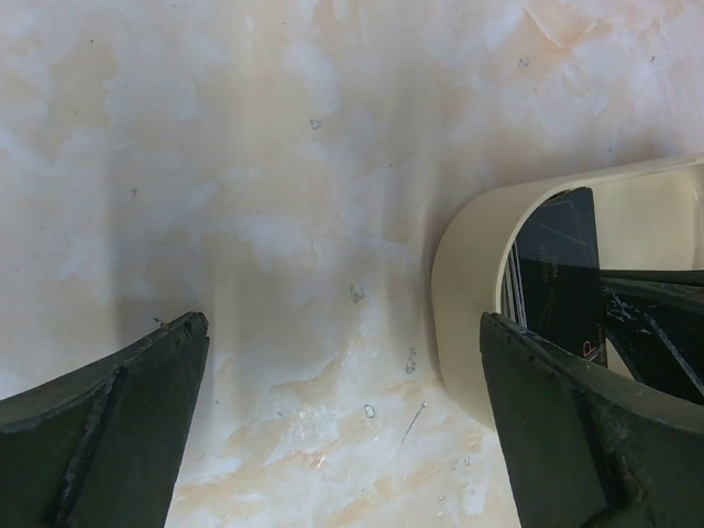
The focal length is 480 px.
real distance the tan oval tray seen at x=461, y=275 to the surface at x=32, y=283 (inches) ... 5.3
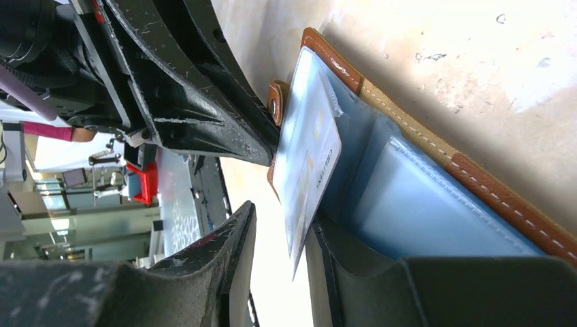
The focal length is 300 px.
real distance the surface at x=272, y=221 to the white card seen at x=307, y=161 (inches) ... 3.8
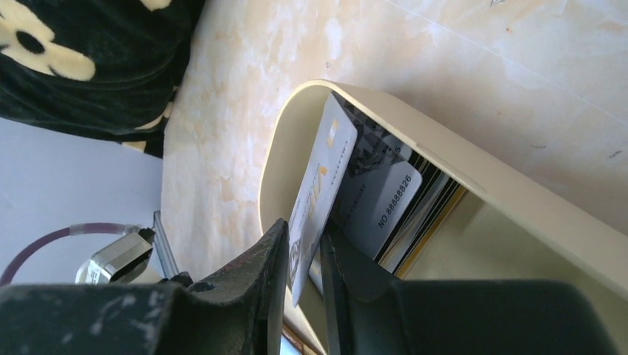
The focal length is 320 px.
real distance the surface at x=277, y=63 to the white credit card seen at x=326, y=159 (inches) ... 5.9
